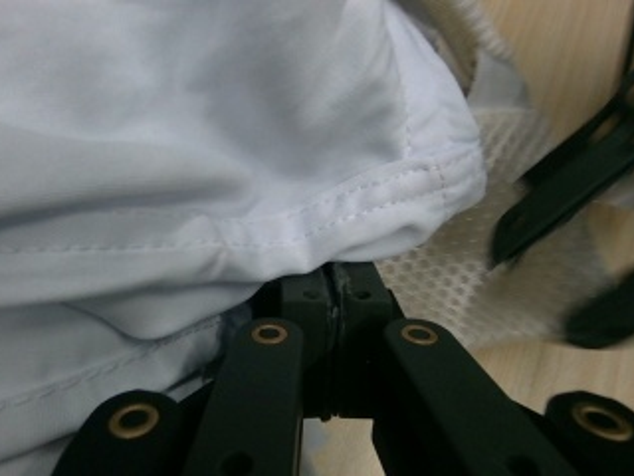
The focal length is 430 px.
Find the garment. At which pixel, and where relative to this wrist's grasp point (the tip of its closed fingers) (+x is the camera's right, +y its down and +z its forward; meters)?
(335, 213), offset (0.004, -0.013, -0.026)

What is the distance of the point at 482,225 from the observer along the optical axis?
133 mm

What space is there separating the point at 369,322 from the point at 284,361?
0.76 inches

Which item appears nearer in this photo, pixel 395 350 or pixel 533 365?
pixel 395 350

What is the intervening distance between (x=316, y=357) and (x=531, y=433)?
0.036 m

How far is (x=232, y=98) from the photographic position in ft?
0.286

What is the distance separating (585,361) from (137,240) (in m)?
0.135

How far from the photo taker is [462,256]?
0.125 meters

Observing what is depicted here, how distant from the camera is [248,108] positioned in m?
0.087

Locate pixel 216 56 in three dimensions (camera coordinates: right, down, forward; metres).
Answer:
(-0.021, -0.038, 0.088)

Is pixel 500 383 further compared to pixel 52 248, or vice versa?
pixel 500 383

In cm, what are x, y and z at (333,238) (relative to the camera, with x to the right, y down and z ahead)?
(0.3, 0.0, 8.7)

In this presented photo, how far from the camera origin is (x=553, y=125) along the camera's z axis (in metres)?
0.176

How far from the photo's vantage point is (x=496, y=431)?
0.052 m

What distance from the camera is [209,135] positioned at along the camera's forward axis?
0.085 meters

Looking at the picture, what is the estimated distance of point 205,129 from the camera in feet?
0.280

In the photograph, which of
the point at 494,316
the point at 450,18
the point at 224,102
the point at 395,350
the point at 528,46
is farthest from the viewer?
the point at 528,46

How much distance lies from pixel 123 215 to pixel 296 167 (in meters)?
0.035
